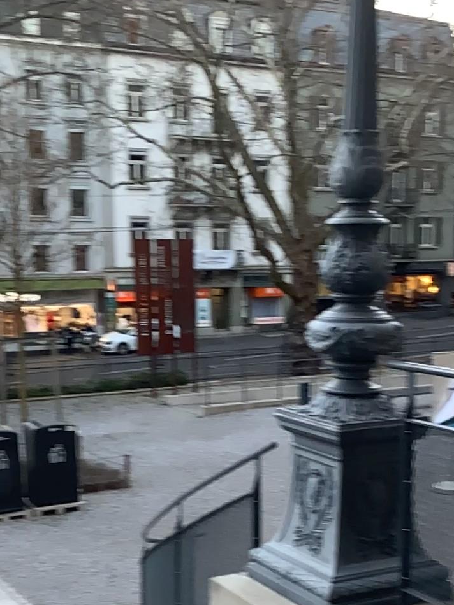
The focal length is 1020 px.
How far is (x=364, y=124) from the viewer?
3.93 meters

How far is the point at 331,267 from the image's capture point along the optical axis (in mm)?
4060

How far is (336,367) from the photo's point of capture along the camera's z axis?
406cm

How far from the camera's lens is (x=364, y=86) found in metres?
3.93

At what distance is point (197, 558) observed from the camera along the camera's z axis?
14.5 ft

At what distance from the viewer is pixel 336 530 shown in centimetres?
394
